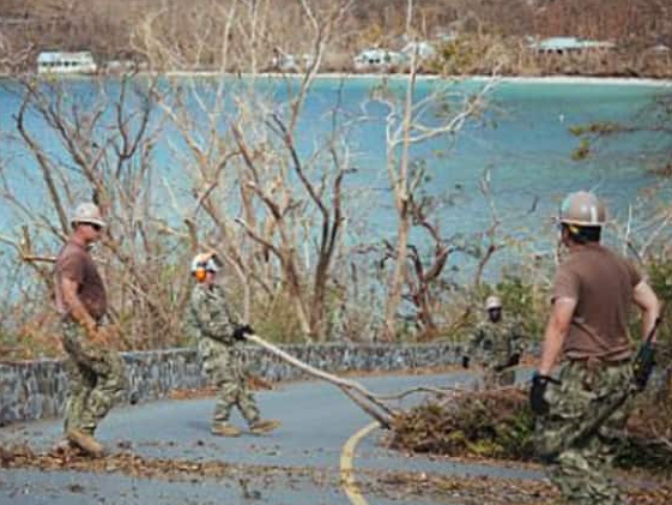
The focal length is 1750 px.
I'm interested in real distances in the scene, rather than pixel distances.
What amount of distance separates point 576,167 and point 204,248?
30.1 meters

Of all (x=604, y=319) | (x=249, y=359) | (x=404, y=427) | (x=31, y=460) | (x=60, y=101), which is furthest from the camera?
(x=60, y=101)

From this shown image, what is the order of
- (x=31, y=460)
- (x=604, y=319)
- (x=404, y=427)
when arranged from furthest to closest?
1. (x=404, y=427)
2. (x=31, y=460)
3. (x=604, y=319)

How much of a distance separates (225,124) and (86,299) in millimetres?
33545

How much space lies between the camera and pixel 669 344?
19.6 m

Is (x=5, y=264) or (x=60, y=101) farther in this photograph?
(x=60, y=101)

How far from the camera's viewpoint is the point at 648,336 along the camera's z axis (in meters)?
11.5

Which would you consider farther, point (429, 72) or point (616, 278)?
point (429, 72)

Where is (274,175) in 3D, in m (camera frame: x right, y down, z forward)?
(-1.70, -2.13, 48.60)

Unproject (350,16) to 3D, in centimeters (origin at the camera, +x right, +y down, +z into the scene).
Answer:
(42, -697, 5180)

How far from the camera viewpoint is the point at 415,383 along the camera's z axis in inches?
1276

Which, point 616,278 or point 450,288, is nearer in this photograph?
point 616,278

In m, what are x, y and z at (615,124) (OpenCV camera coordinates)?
(3.84, -1.77, 24.35)

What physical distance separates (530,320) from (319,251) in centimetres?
661

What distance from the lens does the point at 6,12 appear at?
58534mm

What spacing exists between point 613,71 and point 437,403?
19.1 meters

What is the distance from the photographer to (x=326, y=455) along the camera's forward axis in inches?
719

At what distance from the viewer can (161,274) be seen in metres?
39.6

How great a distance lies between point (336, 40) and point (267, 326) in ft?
40.2

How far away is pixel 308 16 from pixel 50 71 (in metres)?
7.06

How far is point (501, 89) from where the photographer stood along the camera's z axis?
62.2m

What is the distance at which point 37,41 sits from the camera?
168 feet

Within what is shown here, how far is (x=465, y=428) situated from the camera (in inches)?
787
